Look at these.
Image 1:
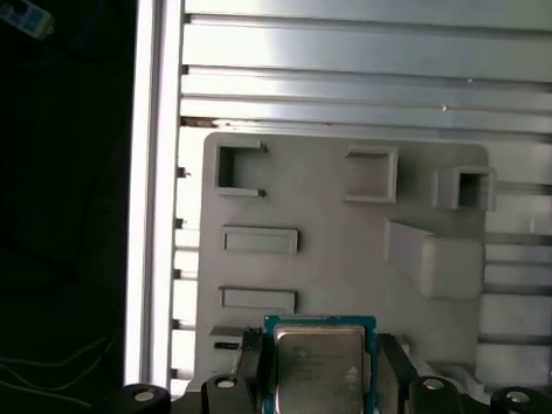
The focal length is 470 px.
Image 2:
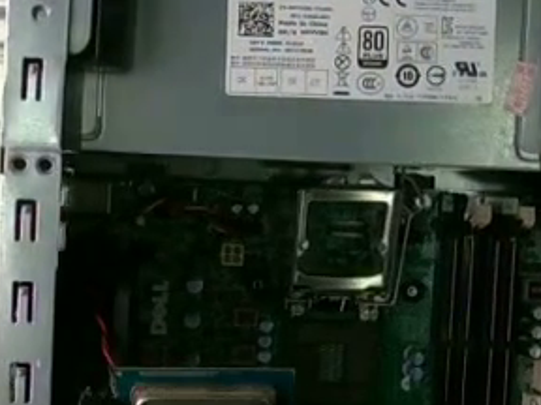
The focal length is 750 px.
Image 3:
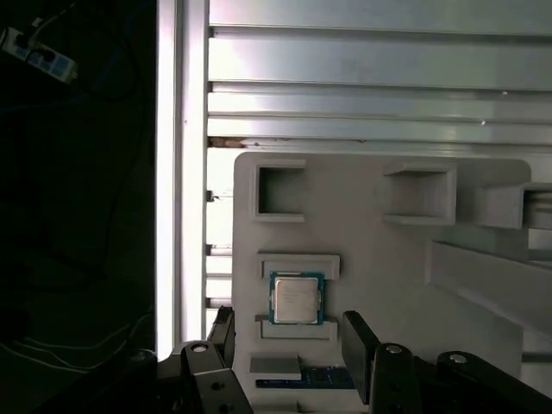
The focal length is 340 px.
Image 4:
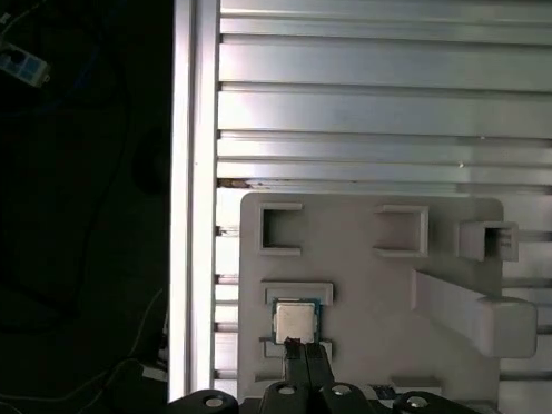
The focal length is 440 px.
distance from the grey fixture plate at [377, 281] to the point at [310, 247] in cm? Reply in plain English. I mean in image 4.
approx 6.1 cm
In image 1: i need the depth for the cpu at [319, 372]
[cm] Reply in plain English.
Roughly 15.4 cm from the viewpoint.
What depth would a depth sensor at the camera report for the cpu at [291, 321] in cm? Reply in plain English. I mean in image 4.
The cpu at [291, 321] sits about 34.5 cm away.
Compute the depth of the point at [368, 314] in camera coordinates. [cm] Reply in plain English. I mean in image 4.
Approximately 35.9 cm.
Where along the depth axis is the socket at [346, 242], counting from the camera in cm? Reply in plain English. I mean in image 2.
Somewhere near 36.9 cm.
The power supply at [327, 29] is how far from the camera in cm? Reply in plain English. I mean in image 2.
Approximately 21.9 cm.
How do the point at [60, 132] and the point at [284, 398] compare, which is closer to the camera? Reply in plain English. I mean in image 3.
The point at [284, 398] is the nearer one.
